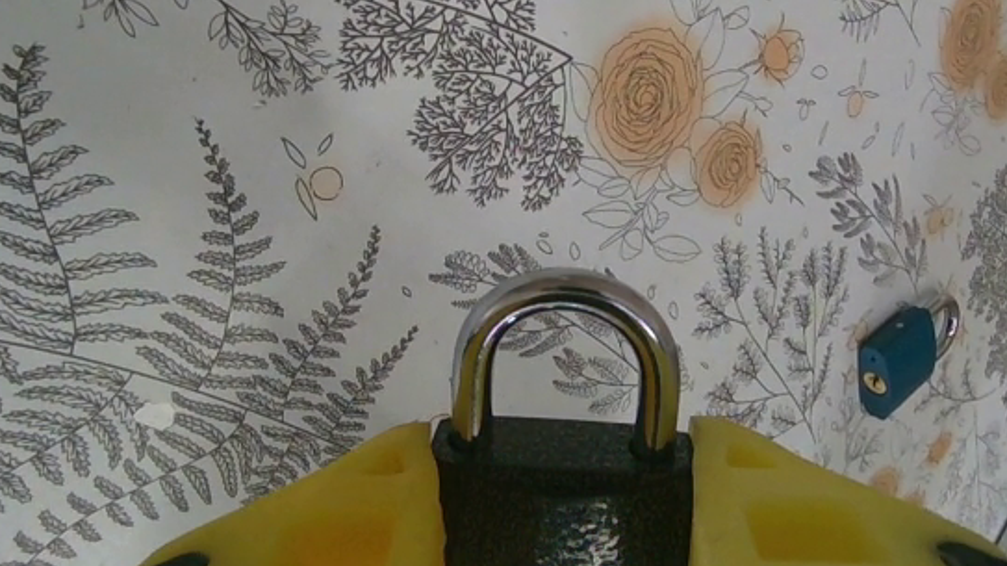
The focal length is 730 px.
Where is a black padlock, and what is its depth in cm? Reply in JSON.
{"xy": [564, 511], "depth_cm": 8.0}
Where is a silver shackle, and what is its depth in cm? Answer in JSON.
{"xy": [594, 294], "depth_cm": 8.3}
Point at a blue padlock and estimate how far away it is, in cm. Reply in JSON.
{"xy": [898, 353], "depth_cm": 29.6}
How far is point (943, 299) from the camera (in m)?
0.321
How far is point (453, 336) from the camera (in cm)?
18.4
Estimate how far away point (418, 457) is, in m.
0.082
